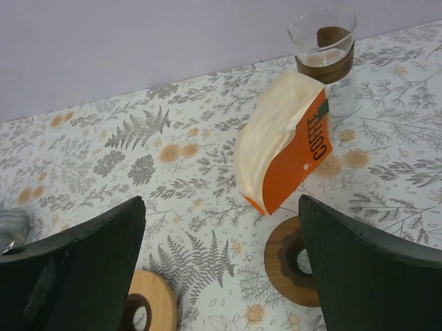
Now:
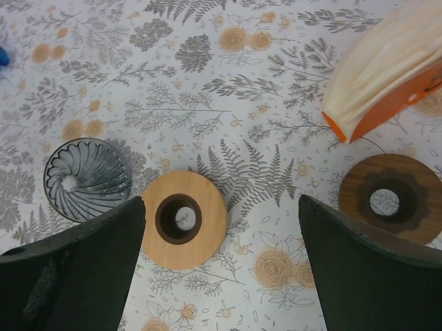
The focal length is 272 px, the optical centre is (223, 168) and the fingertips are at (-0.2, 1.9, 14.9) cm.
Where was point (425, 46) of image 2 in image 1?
[278, 131]
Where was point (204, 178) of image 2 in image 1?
[152, 275]
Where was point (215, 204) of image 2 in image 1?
[161, 297]
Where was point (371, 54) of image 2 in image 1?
[252, 144]
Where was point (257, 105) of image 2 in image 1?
[193, 200]
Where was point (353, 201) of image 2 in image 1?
[276, 265]
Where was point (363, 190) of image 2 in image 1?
[282, 253]
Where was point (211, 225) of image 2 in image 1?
[160, 319]
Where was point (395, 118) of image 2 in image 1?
[301, 185]
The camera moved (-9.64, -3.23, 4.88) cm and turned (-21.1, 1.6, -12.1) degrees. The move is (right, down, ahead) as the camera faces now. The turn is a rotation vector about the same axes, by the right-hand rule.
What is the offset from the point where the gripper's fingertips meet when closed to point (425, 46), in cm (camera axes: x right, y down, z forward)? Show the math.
Same point in image 1: (278, 131)
Lens distortion: small
Corrected for the turn = (278, 131) rotated by (21.1, -1.6, 12.1) degrees = (295, 34)
Disparity in x = 295 - 425 = -130 px
Pixels from centre = 295 - 223 = 72 px
Depth = (focal length * move right - pixels from centre * move ahead) / disparity = (272 * (-9.64) - 72 * 4.88) / (-130) = (-2622.08 - 351.36) / (-130) = -2973.44 / (-130) = 22.9 cm
Right of the camera: about 17.3 cm
Down from the camera: about -10.4 cm
Offset = (right, down, depth) - fingertips = (17.3, -10.4, 22.9) - (-0.2, 1.9, 14.9) = (17.5, -12.3, 8.0) cm
If I closed now, would that point be between the fingertips? no
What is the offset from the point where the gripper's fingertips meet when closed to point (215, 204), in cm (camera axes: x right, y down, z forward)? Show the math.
Same point in image 1: (161, 297)
Lens distortion: small
Corrected for the turn = (161, 297) rotated by (21.1, -1.6, 12.1) degrees = (145, 175)
Disparity in x = 145 - 215 = -70 px
Pixels from centre = 145 - 223 = -78 px
Depth = (focal length * move right - pixels from centre * move ahead) / disparity = (272 * (-9.64) - (-78) * 4.88) / (-70) = (-2622.08 - (-380.64)) / (-70) = -2241.44 / (-70) = 32.0 cm
Right of the camera = (x - centre x) * depth / focal length = (215 - 223) * 32.0 / 272 = -0.9 cm
Down from the camera = (y - centre y) * depth / focal length = (204 - 168) * 32.0 / 272 = 4.2 cm
Offset = (right, down, depth) - fingertips = (-0.9, 4.2, 32.0) - (-0.2, 1.9, 14.9) = (-0.7, 2.3, 17.1) cm
If I closed now, would that point be between the fingertips? no
